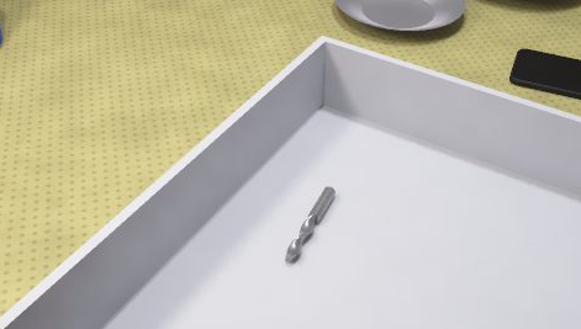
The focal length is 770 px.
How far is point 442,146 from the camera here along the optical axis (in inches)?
27.79

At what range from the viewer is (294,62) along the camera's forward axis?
2.232 feet

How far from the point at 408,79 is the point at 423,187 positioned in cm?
9.9

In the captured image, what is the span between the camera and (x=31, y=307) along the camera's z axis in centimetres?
47.0

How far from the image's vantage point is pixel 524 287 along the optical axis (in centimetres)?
57.7

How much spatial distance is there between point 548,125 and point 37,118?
46.4 cm

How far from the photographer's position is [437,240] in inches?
24.16

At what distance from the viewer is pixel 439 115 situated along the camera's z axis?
0.69 meters

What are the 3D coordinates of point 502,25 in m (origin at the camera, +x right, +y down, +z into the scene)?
(0.250, -0.164, 0.891)

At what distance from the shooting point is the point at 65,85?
779 mm

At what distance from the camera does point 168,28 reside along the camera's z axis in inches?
34.23

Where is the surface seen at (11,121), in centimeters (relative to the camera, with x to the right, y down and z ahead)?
(-26.0, -4.1, 73.1)
